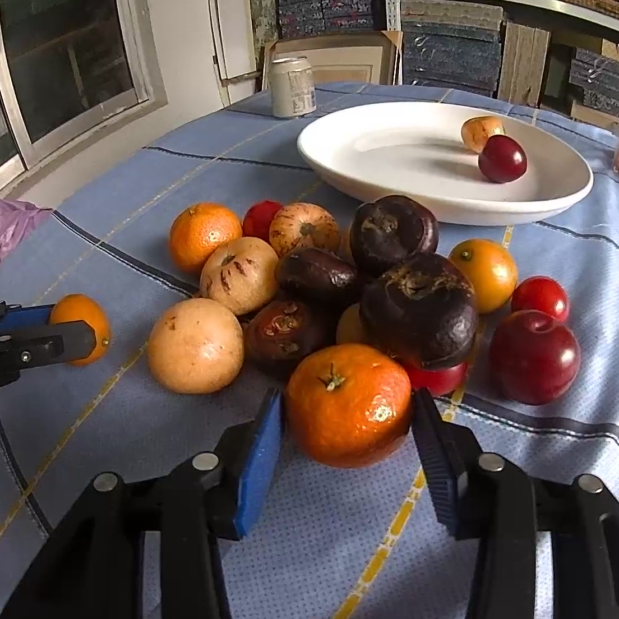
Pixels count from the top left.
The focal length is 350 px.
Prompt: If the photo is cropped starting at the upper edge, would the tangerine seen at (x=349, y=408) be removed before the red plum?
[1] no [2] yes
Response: [1] no

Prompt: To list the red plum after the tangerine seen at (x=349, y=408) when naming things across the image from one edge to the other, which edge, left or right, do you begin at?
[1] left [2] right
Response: [1] left

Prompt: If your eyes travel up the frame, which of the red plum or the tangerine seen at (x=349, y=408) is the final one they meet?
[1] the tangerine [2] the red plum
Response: [2] the red plum

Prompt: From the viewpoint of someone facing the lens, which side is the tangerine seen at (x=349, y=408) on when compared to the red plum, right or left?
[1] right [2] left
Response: [1] right

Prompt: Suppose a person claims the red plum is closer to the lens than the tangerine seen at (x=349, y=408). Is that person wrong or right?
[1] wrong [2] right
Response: [1] wrong

